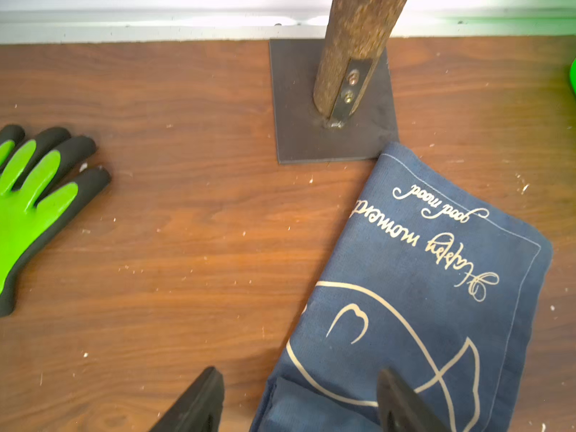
lens-to-spot at column 277, row 76 distance:
0.291 m
the spot at column 72, row 63 distance from lens:
0.286 m
distance camera to the spot at column 473, row 204:
0.271 m
3D dist the spot at column 338, row 352 to the spot at column 277, row 76:
0.290 m
camera-to-spot at column 265, row 234 distance:
0.258 m
depth at the spot at column 61, row 348:
0.230 m
estimated 3D distance, the spot at column 473, row 204 to the spot at column 61, row 348:
0.447 m
